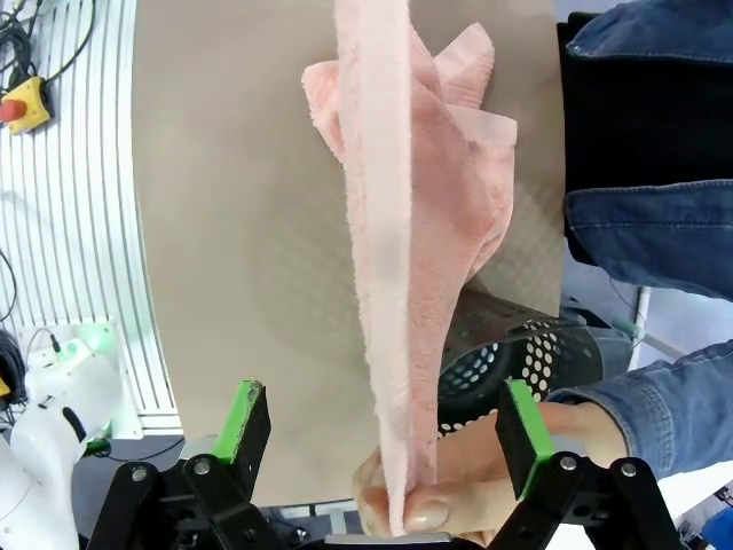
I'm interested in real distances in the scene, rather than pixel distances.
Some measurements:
The direct distance between pixel (219,69) and pixel (352,331) works out to 390mm.
Between pixel (361,370) and pixel (284,399), the distance is 118mm.
From the lens, pixel (63,521) is about 374mm away.
The distance between the lens and pixel (192,199) is 482mm.
From the look of it, pixel (284,399) is 570mm from the camera.
Comparing pixel (352,331) and pixel (219,69), the smaller distance from the camera belongs to pixel (219,69).
Seen from the camera, pixel (86,235) lies at a depth of 591mm.
